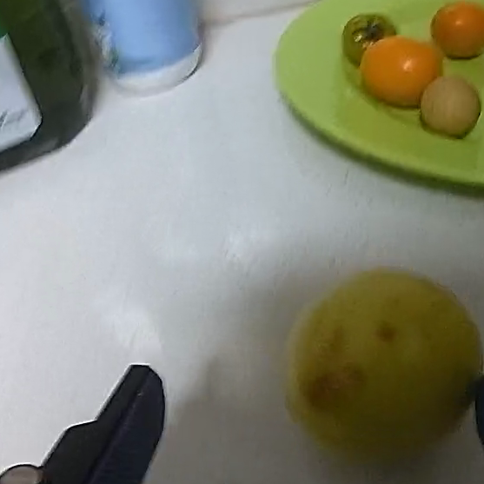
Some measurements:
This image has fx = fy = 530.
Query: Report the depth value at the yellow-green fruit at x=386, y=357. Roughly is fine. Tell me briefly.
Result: 0.11 m, roughly.
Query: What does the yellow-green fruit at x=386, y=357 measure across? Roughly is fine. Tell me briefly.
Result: I'd say 0.04 m.
